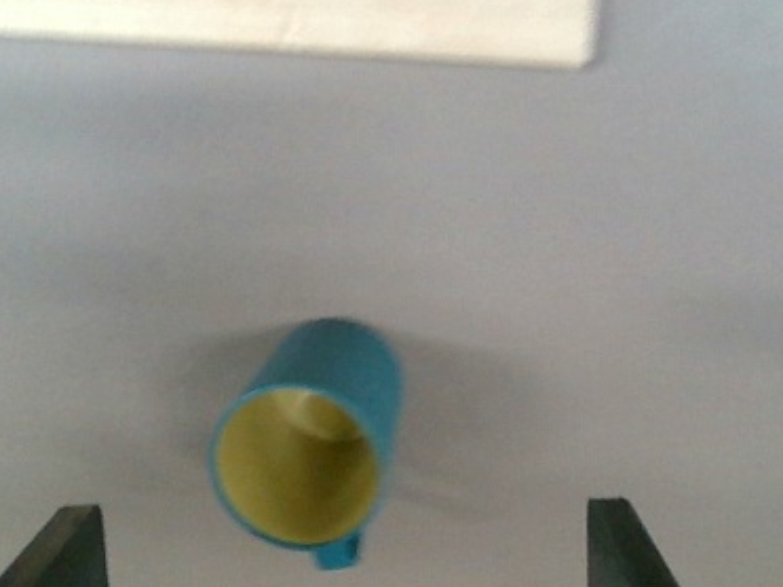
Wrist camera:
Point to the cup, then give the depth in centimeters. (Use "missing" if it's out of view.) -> (340,533), 37.8 centimetres
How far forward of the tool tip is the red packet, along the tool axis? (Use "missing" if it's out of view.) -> missing
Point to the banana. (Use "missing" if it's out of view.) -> missing
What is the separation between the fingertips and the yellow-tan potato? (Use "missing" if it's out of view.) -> missing
